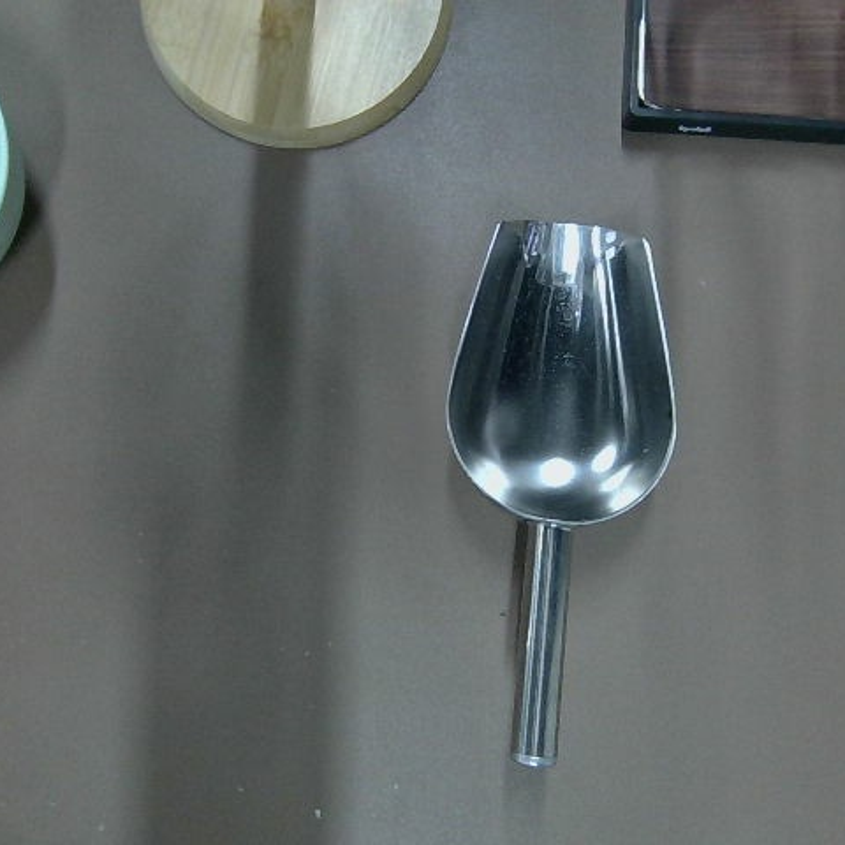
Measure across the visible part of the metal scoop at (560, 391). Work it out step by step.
Actual span ≈ 20.4 cm
Edge pixels: (560, 224), (560, 685)
Span in the image = 685 − 224 = 461 px
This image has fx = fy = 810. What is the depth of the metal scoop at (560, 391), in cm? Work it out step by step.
Distance = focal length × actual span ÷ span in the image = 810 × 20.4 ÷ 461 = 35.8 cm
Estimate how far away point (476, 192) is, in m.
0.393
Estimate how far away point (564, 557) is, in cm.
33.6
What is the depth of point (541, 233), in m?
0.376
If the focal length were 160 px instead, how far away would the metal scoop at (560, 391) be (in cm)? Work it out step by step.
Distance = focal length × actual span ÷ span in the image = 160 × 20.4 ÷ 461 = 7.1 cm
